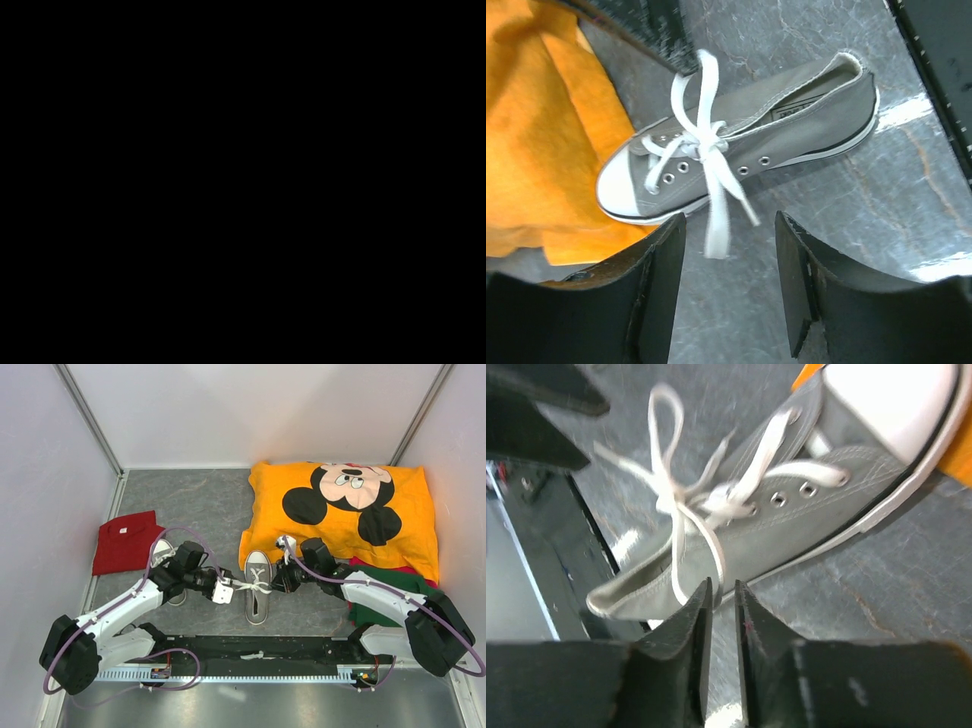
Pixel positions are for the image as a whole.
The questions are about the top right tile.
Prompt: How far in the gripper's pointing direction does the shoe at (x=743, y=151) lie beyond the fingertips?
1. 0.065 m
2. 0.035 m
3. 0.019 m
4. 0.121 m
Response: 1

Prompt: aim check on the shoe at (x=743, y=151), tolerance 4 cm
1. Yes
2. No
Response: 1

